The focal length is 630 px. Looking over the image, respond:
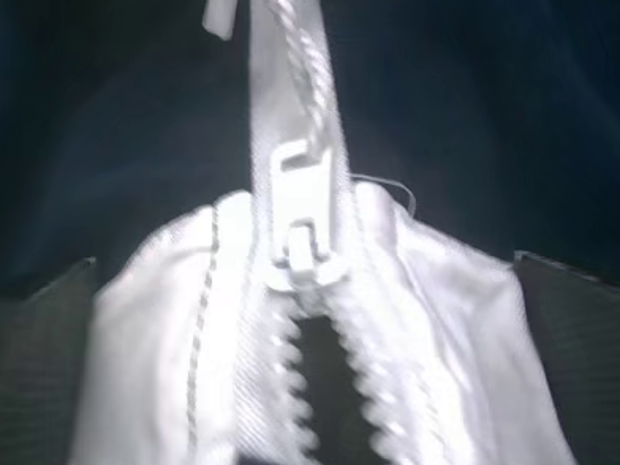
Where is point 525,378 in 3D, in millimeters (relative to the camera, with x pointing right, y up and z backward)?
(30, -21, -91)

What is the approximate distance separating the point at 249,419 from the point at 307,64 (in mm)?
57

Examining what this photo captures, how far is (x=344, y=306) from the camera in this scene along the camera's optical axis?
84mm

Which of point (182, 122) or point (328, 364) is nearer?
point (328, 364)

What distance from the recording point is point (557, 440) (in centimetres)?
8.6

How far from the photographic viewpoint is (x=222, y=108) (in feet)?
0.371

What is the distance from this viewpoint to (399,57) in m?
0.123

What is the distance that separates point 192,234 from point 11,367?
36mm

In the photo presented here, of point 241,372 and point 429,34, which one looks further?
point 429,34

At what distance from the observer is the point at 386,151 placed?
119 millimetres

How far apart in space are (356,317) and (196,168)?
0.044 meters

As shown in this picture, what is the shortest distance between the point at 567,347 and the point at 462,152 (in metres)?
0.044

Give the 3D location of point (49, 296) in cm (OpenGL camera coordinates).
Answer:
(-3.3, -0.8, -7.6)

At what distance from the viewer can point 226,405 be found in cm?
7.6

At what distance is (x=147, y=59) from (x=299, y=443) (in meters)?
0.080

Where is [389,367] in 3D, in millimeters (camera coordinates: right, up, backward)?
(10, -17, -79)

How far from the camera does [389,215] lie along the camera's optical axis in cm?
9.8

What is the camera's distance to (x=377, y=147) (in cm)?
11.9

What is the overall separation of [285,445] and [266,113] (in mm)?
54

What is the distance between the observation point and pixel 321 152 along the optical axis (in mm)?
97
